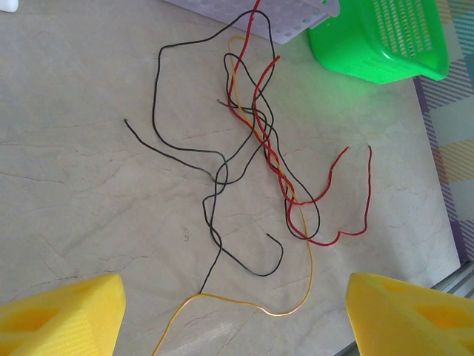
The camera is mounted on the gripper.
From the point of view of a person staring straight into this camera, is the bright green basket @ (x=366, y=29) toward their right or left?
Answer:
Left.
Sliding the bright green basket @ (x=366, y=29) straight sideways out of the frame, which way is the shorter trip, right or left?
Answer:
Right.
